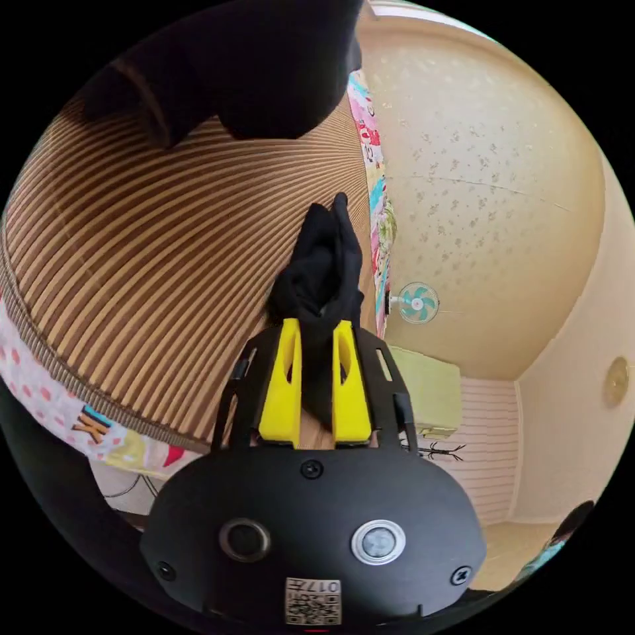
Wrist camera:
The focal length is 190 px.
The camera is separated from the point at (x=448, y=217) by 1204 mm.
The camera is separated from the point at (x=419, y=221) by 1331 mm.
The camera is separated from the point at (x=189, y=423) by 116 mm.
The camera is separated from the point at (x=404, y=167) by 1068 mm.
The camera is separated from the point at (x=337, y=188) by 367 mm.
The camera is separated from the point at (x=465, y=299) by 1625 mm.
